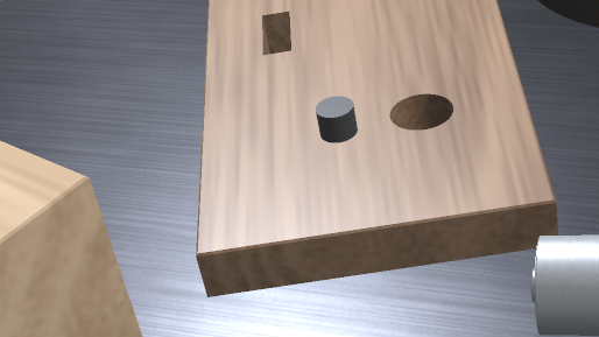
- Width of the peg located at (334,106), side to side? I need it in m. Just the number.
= 0.01
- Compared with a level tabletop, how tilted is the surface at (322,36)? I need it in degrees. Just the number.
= 0
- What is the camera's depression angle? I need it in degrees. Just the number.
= 35
